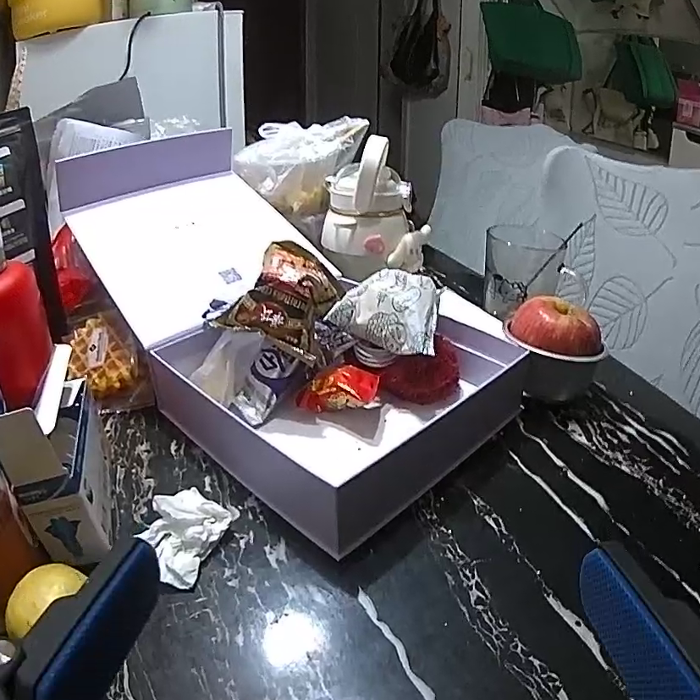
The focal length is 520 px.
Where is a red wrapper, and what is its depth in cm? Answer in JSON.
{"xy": [337, 387], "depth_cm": 39.5}
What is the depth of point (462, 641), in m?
0.253
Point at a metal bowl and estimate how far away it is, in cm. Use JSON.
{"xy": [557, 377], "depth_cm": 41.0}
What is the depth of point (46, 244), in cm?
41.0
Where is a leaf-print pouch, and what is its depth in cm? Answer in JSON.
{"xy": [389, 319], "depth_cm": 40.8}
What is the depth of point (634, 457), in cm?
38.0
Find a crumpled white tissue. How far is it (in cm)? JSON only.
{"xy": [190, 534], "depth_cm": 28.9}
